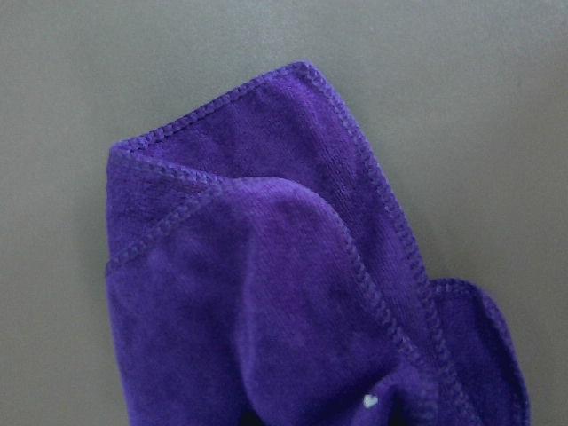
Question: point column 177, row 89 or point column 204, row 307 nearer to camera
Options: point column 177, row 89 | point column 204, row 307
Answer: point column 204, row 307

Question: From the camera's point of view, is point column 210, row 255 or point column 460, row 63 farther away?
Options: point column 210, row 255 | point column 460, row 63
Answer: point column 460, row 63

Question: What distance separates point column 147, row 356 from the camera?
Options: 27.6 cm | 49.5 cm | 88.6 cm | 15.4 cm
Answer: 15.4 cm

